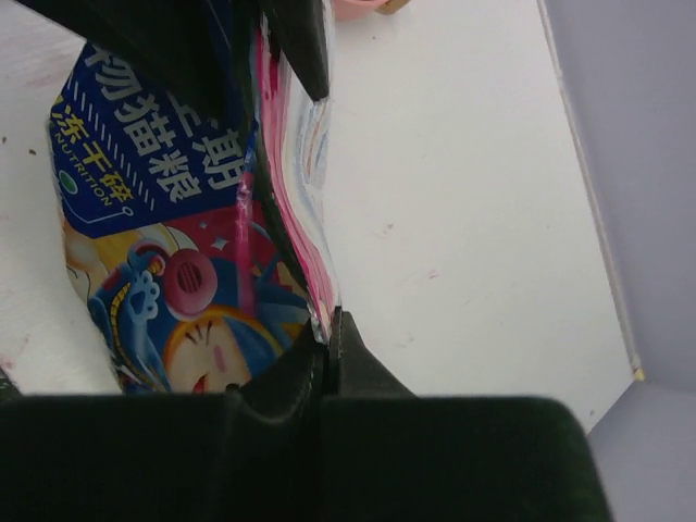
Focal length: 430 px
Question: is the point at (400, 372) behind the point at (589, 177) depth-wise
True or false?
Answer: False.

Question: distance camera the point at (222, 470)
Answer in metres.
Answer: 0.035 m.

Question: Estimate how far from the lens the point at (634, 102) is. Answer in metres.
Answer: 0.560 m.

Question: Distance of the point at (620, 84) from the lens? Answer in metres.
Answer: 0.562 m.

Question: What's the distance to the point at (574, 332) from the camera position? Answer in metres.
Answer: 0.655 m.

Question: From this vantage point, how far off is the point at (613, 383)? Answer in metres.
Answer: 0.721 m.

